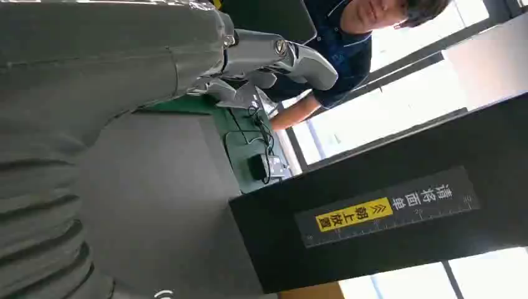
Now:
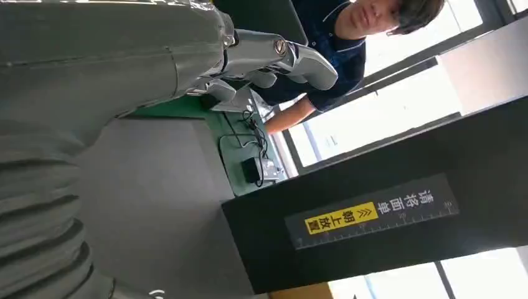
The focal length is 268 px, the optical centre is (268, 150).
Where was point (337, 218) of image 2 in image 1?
[350, 214]
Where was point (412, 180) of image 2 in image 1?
[429, 174]
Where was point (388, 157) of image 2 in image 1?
[403, 150]
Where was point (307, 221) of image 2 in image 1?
[318, 218]
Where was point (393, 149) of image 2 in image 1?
[408, 142]
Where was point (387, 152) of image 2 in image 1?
[402, 145]
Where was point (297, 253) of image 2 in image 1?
[307, 251]
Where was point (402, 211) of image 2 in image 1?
[418, 207]
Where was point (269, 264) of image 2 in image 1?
[278, 263]
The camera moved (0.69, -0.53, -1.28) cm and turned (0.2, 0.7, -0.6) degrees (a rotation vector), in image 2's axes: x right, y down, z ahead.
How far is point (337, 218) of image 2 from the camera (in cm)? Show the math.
In image 1: (350, 214)
Lens distortion: small
With the camera's turn undone = (350, 214) rotated by (-0.2, -0.7, 0.6) degrees = (346, 216)
Shift in x = 346 - 337 = 9 px, too small to triangulate
Estimated depth ≈ 33.8 cm
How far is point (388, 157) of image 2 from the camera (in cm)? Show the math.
In image 1: (403, 150)
Lens distortion: small
With the camera's turn undone = (403, 150) rotated by (-0.2, -0.7, 0.6) degrees = (399, 152)
Shift in x = 399 - 388 = 11 px
Pixels from centre = 399 - 268 = 131 px
Depth = (focal length * move right - pixels from centre * move ahead) / shift = (268 * 0.69 - 131 * (-1.28)) / 11 = (184.92 - (-167.68)) / 11 = 352.6 / 11 = 32.1 cm
